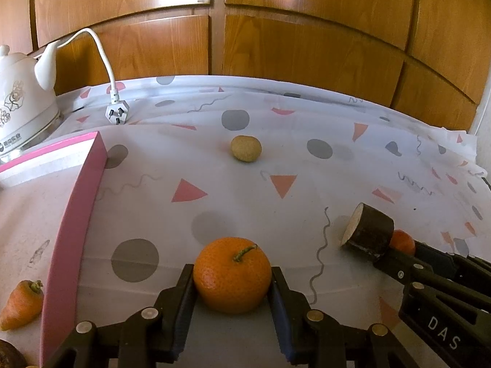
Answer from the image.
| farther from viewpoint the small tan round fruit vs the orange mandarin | The small tan round fruit. |
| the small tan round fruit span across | 2.8 centimetres. |
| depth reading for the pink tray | 10.1 centimetres. |
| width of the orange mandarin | 3.7 centimetres. |
